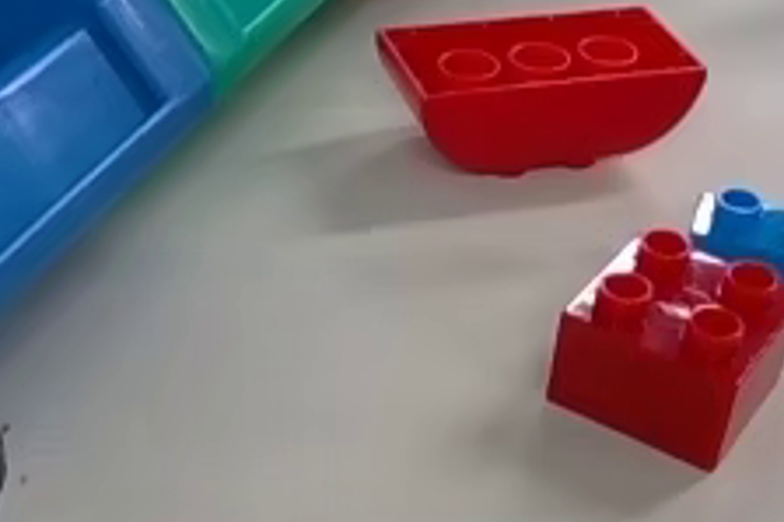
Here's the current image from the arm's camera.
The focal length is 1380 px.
> The red block near (677, 338) — how wide is it in reality?
A: 0.035 m B: 0.015 m C: 0.023 m D: 0.010 m
A
